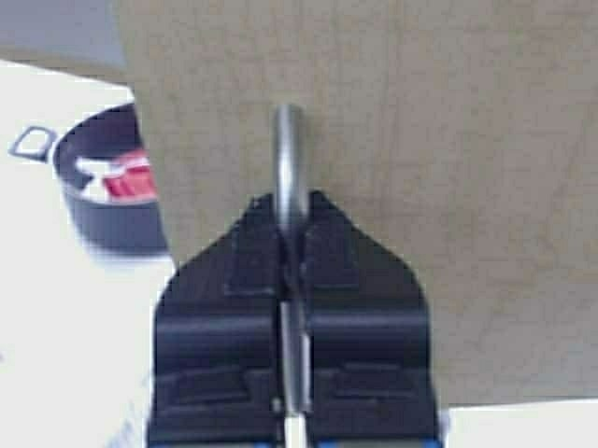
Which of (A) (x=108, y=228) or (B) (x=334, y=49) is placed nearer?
(B) (x=334, y=49)

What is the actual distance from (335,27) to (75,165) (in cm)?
67.8

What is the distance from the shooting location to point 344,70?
236mm

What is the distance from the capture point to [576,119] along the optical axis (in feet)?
0.837

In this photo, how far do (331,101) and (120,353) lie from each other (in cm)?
48.0

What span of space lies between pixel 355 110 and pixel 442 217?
0.078 m

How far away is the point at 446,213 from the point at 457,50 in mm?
88

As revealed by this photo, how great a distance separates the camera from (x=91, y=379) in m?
0.602

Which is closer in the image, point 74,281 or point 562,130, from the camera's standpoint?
point 562,130

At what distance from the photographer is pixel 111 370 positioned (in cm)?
61.0

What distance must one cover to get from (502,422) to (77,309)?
1.531 ft

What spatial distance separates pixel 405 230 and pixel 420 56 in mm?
96

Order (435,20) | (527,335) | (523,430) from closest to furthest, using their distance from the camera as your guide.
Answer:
(435,20) → (527,335) → (523,430)

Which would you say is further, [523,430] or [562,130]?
[523,430]

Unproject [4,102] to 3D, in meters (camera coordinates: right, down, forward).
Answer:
(-0.517, -0.173, 0.963)

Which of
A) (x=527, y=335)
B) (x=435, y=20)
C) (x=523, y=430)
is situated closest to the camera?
(x=435, y=20)

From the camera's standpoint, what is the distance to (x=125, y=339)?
0.639 metres

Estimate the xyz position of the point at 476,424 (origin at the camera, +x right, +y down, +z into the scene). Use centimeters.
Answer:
(14.6, 20.6, 57.1)

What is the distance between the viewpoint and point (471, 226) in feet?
0.974

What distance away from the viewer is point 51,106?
0.930 meters

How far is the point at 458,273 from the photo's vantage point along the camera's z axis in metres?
0.321

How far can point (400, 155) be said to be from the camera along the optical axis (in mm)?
268

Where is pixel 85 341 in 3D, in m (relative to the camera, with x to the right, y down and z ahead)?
(-0.255, 0.141, 0.636)
